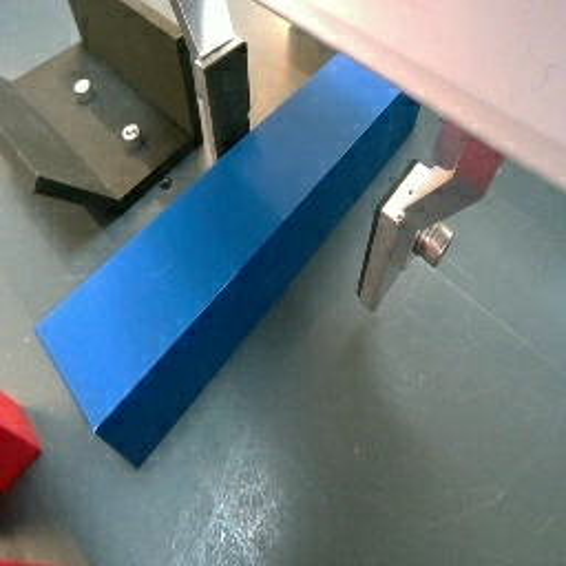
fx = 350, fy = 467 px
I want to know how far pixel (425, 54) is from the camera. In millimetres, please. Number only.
61
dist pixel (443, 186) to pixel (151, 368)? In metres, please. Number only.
0.092
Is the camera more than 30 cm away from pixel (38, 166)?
no
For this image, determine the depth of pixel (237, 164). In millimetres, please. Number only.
141
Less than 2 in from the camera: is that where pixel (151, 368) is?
no
